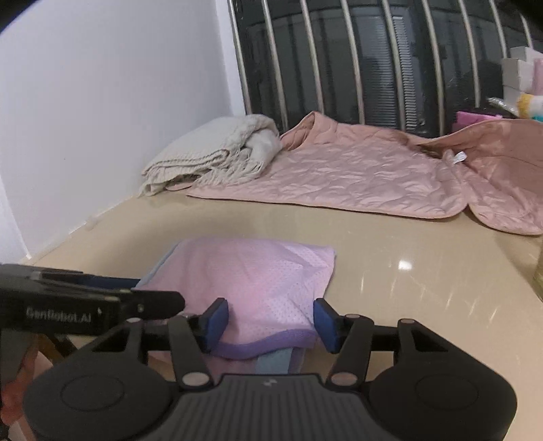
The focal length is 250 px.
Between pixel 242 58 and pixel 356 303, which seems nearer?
pixel 356 303

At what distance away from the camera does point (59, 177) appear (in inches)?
15.57

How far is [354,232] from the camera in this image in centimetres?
25.8

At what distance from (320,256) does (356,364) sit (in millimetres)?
135

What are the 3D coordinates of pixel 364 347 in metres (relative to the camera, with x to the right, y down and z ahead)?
(0.029, 0.032, 0.070)

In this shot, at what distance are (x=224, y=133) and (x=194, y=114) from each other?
1.117 feet

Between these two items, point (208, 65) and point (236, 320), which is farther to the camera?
point (208, 65)

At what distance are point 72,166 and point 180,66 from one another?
1.587 ft

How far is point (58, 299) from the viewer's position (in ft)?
0.27

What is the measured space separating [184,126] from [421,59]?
815mm

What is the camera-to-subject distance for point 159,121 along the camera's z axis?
625mm

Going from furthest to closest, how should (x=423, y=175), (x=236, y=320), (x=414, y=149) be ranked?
(x=414, y=149)
(x=423, y=175)
(x=236, y=320)

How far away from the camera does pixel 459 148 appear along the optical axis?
1.340ft

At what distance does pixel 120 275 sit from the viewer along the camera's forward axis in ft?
0.80

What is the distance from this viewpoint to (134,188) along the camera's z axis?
1.952 feet

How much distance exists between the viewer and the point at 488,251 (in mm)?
186

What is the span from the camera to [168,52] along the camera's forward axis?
573 mm

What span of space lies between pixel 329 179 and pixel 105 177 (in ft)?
1.70

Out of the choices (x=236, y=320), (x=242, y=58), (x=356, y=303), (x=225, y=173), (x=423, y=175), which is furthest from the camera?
(x=242, y=58)

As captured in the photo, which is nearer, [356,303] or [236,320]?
[236,320]

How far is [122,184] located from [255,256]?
1.782 feet

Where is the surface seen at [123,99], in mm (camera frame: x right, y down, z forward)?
(-389, -383, 497)

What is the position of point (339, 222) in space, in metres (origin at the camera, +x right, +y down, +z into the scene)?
(0.077, -0.026, 0.282)
